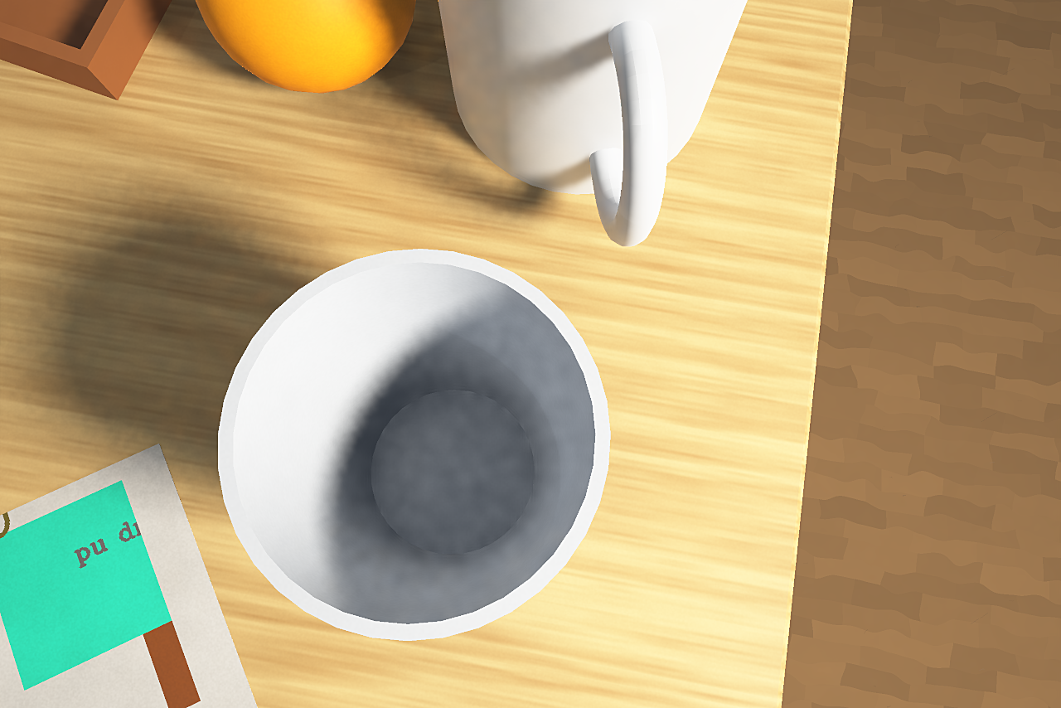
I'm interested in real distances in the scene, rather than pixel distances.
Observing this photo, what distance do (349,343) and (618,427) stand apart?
0.092 m

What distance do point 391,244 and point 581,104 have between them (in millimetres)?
82

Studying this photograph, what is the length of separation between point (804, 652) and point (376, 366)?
0.896m

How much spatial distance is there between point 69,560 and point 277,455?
0.106m

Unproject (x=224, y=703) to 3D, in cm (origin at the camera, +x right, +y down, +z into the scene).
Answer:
(-8.7, 9.9, 22.9)

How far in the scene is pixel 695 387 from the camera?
0.820ft

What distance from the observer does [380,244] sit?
0.260m

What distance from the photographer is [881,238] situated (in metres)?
1.071

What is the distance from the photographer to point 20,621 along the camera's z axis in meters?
0.234

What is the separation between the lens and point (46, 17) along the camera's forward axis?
27.6cm

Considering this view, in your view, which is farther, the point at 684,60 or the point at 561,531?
the point at 684,60

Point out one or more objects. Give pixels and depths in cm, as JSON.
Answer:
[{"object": "cup", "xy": [414, 444], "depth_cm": 24.2}]

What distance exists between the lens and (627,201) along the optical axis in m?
0.189

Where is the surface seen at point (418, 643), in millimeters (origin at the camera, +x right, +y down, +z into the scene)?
(-32, 83, 233)

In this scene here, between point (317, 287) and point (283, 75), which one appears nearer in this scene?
point (317, 287)

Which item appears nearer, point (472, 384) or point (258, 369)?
point (258, 369)

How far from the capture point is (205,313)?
255mm

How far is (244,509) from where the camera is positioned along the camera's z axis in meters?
0.157
